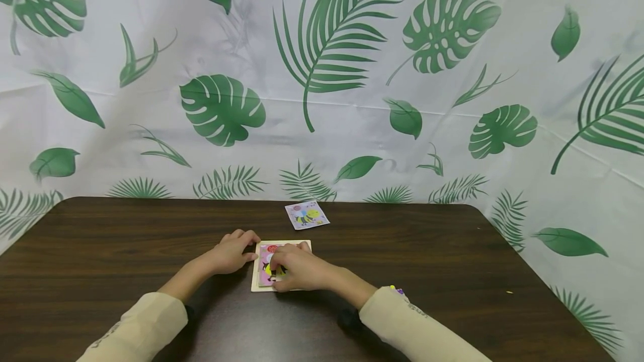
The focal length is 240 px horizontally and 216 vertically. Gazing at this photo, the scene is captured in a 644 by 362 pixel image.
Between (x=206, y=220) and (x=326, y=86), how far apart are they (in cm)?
39.1

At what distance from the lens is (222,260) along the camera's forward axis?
0.36 meters

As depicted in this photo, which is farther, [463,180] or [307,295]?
[463,180]

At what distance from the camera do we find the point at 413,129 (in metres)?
0.51

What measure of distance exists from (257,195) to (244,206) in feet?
0.14

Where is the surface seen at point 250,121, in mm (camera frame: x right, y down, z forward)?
(-128, -125, 453)

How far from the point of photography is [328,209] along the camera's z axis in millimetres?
601

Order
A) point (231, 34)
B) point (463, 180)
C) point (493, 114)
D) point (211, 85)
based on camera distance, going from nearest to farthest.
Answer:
point (231, 34), point (211, 85), point (493, 114), point (463, 180)

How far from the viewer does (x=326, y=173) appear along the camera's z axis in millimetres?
562

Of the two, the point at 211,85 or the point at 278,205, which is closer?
the point at 211,85

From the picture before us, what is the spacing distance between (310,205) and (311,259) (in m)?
0.23

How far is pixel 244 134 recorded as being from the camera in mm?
468

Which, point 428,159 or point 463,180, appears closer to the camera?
point 428,159

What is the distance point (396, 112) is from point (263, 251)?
40.3 centimetres

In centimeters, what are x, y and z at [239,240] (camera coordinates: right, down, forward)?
(-14.0, 11.4, 42.1)

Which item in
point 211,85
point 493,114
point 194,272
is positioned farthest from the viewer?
point 493,114

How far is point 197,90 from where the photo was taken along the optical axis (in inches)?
16.26

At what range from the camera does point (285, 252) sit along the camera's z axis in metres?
0.39

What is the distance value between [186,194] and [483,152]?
71.6cm

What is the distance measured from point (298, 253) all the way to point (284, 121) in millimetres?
271

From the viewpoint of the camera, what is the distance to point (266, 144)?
49.3 cm

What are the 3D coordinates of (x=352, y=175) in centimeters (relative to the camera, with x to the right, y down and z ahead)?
(8.1, -1.7, 57.6)

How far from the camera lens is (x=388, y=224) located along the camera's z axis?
0.59m
